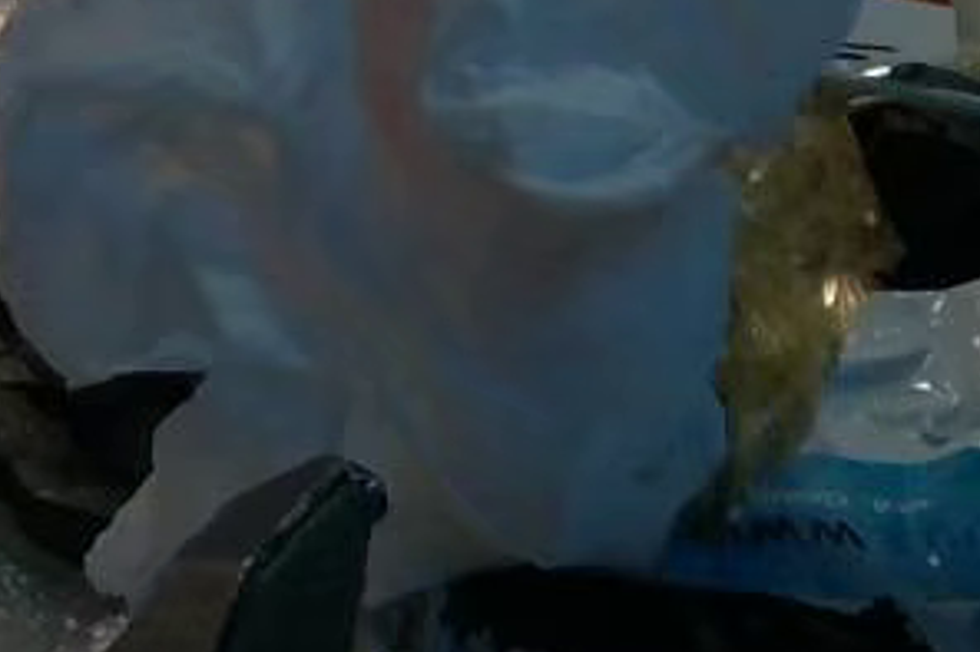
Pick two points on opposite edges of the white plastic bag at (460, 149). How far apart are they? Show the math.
Actual size: about 12.2 cm
Endpoints: (6, 42), (731, 213)
Size in pixels = sqrt((731 - 6)^2 + (213 - 42)^2) = 745 px
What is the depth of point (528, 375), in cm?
23.0
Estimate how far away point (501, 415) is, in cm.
23.3
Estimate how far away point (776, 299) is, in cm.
33.3
